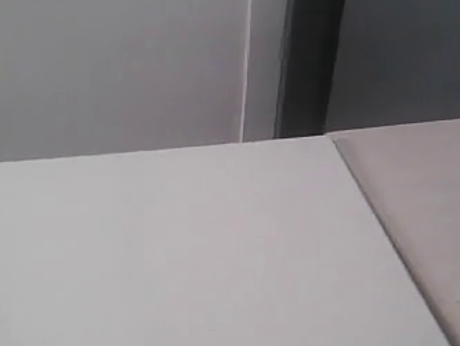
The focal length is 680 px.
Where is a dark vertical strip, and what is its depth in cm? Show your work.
Position in the image: (315, 6)
Opposite edges: (284, 50), (335, 56)
Span in pixels = √((335 - 284)² + (56 - 50)²) = 51 px
Actual span ≈ 7.3 cm
Distance = focal length · actual span / span in pixels = 680 · 7.3 / 51 = 97.3 cm
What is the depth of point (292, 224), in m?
0.514
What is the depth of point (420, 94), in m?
0.892
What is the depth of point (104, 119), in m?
1.025
